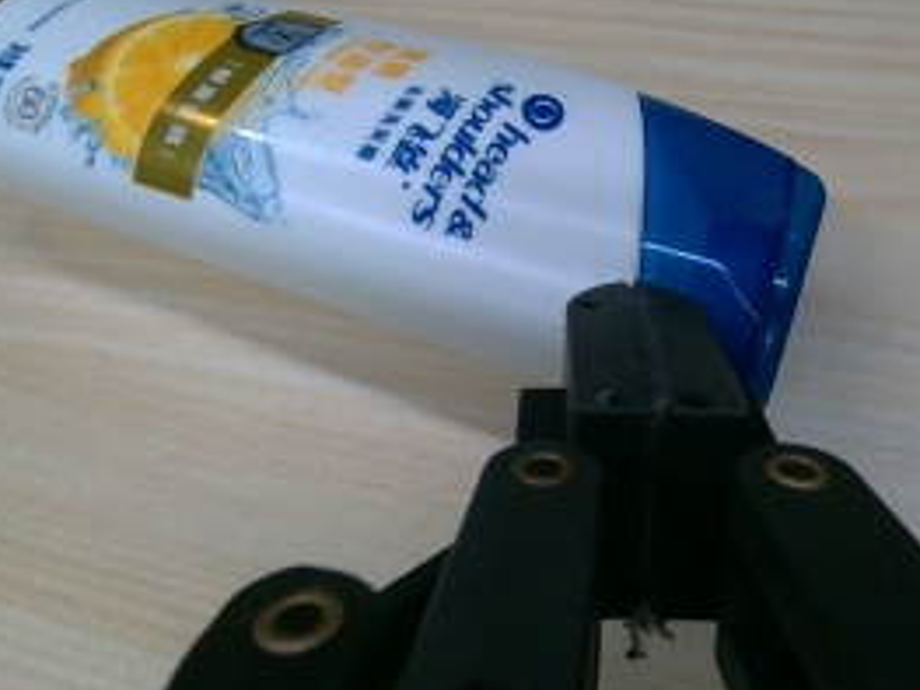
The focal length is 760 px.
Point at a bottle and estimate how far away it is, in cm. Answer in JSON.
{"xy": [421, 176], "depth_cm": 12.2}
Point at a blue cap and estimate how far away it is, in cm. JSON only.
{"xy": [736, 201], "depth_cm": 11.6}
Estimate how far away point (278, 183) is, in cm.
12.7
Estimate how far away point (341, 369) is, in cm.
14.4
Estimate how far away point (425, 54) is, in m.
0.138
